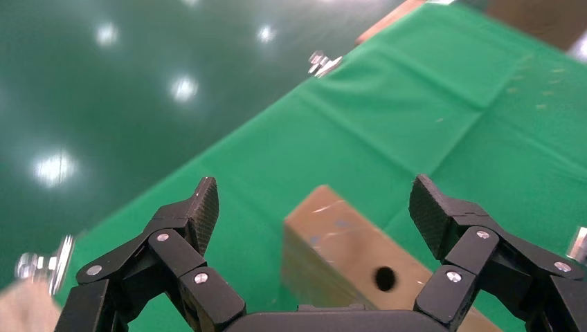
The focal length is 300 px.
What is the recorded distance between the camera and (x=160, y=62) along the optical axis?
2.166ft

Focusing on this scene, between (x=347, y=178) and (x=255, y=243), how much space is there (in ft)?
0.69

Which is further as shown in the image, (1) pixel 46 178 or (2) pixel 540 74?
(2) pixel 540 74

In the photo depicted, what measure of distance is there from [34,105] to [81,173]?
0.623 feet

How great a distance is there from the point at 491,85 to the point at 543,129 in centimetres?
15.1

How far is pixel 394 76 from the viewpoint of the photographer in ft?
2.33

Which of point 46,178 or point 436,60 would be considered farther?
point 436,60

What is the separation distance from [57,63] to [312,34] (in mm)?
567

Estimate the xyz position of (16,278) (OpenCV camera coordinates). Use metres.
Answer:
(-0.413, 0.162, 0.444)

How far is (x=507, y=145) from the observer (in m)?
0.64

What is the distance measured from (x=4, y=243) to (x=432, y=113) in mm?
818

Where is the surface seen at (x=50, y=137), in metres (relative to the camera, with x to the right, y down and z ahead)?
(-0.446, -0.058, 0.546)

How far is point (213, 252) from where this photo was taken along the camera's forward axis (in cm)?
49.1

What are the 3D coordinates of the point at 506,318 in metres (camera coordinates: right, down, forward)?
(0.327, 0.230, 0.460)

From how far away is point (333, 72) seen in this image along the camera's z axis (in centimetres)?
68.9

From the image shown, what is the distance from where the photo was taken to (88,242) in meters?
0.47

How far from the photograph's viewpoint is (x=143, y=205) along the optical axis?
1.690 feet

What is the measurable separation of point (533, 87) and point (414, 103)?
1.062 feet

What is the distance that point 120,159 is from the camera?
0.55 meters

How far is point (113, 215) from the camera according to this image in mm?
500
